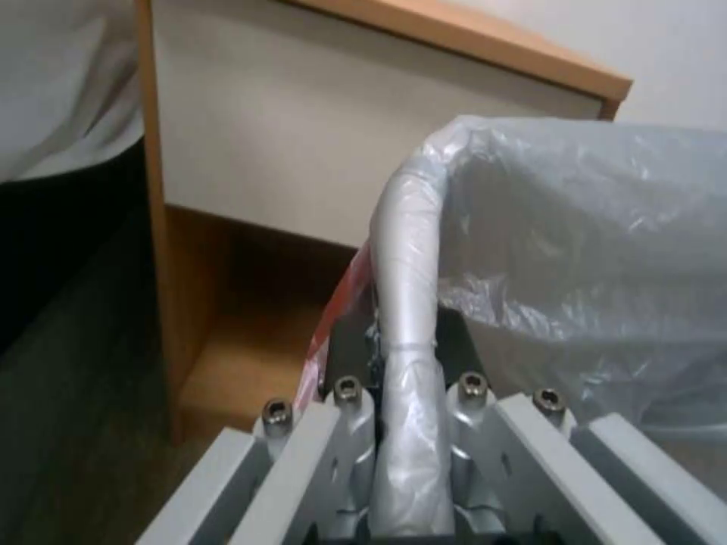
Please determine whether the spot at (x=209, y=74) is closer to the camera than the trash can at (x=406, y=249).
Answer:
No.
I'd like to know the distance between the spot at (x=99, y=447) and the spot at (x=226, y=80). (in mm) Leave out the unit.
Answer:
404
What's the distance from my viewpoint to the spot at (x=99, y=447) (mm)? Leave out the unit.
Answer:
472
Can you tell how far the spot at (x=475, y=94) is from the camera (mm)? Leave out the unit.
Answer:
310
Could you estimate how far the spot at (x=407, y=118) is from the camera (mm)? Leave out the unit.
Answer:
320
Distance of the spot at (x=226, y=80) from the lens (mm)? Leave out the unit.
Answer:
306
